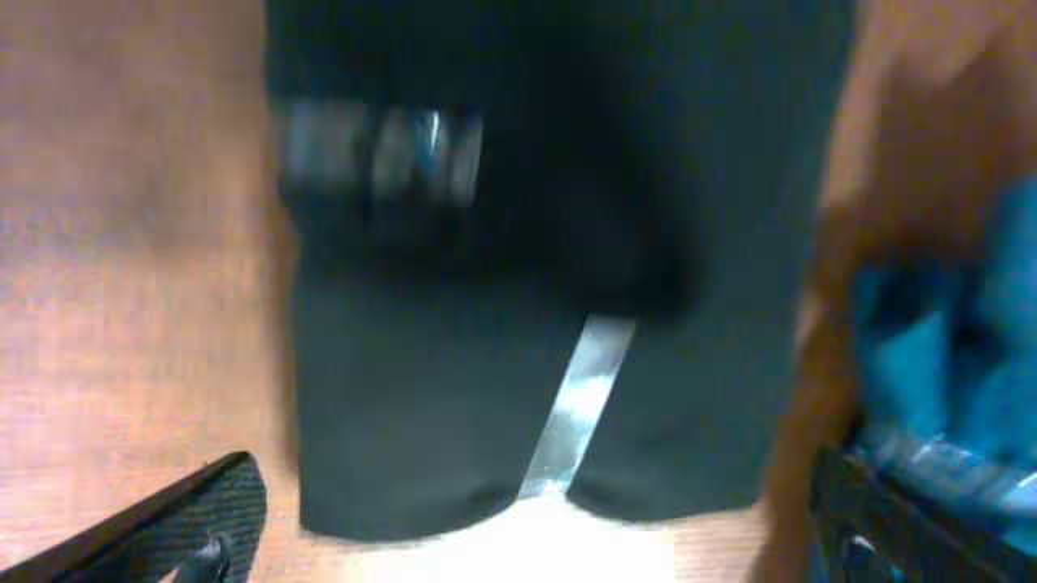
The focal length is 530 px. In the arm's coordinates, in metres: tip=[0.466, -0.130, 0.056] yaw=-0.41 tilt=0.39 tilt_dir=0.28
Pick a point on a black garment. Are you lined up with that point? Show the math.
Black garment: pixel (653, 104)
Going straight down, the gripper lands at: (449, 372)
Gap right in the image ≈ 0.056 m
Gap up in the image ≈ 0.075 m
Image right, in the arm's axes = (cos(yaw), sin(yaw)) = (cos(-0.41), sin(-0.41)) = (0.917, -0.399)
Image up, in the arm's axes = (-sin(yaw), cos(yaw)) = (0.399, 0.917)
Move = gap right × image right + gap up × image up = 0.056 × (0.917, -0.399) + 0.075 × (0.399, 0.917) = (0.081, 0.046) m
New position = tip + move = (0.466, -0.130) + (0.081, 0.046) = (0.547, -0.084) m
Distance to move = √(0.081² + 0.046²) = 0.093 m
Lined up (within 0.02 m)? 0.093 ≥ 0.02, so no
